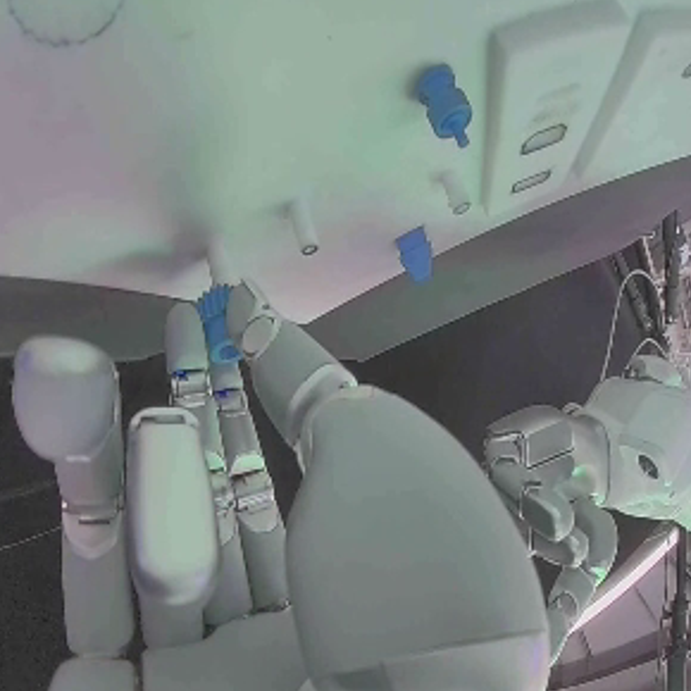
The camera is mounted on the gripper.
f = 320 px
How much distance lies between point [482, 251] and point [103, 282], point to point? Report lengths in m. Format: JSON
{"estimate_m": 0.298}

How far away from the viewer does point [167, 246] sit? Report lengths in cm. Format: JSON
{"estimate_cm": 12.0}

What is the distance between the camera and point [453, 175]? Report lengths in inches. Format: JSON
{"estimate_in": 6.0}

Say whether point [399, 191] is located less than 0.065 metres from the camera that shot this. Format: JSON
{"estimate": false}

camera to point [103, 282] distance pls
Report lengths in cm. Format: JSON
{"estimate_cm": 11.6}

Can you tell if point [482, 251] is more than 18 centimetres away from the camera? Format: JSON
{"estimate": true}

